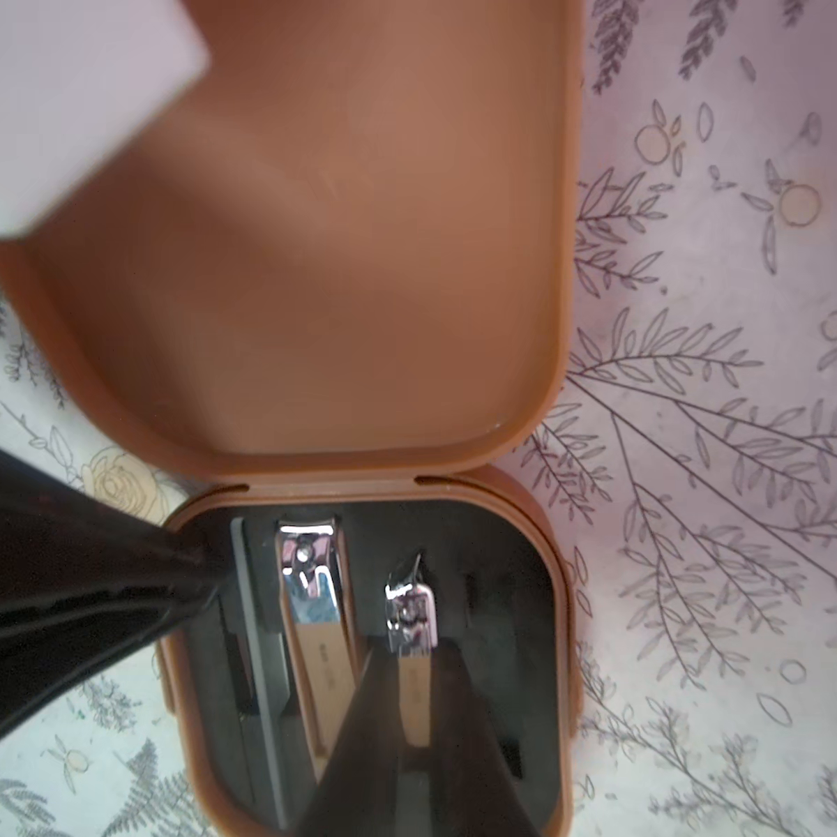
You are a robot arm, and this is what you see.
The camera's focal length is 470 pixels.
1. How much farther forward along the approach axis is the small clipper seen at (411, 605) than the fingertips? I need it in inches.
Close to 0.9 in.
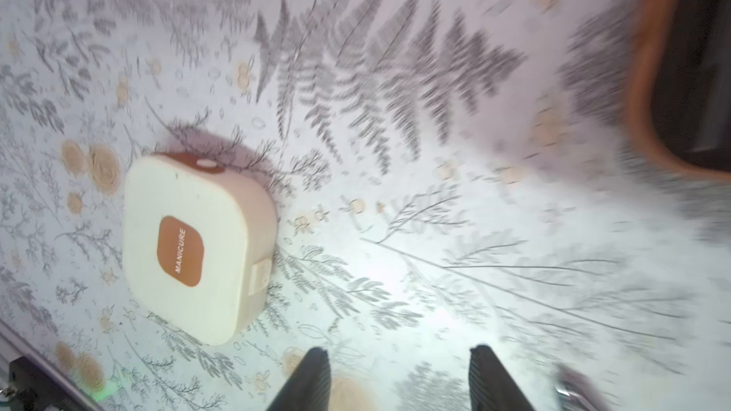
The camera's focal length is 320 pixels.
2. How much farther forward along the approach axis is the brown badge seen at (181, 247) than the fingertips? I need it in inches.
Close to 4.2 in.
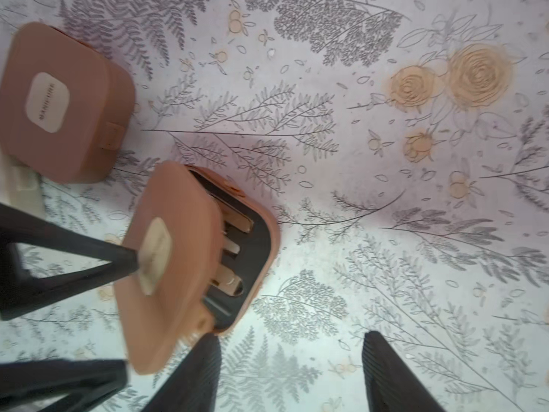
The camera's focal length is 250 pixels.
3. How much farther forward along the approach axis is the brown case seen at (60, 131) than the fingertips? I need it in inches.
Close to 5.8 in.
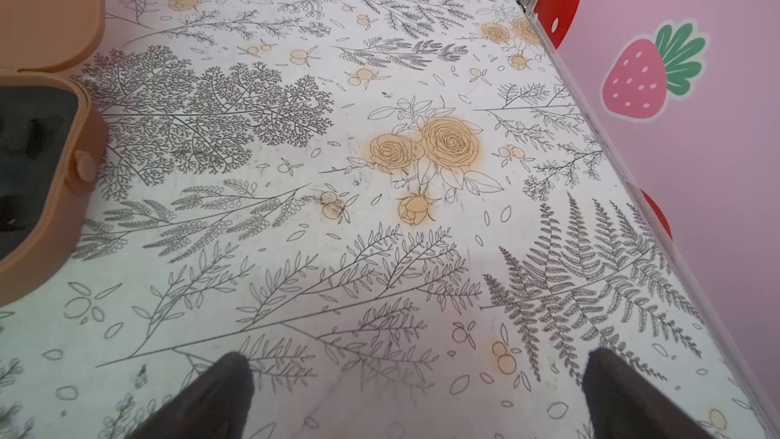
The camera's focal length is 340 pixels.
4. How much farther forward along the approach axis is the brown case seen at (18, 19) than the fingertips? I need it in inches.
Close to 5.2 in.
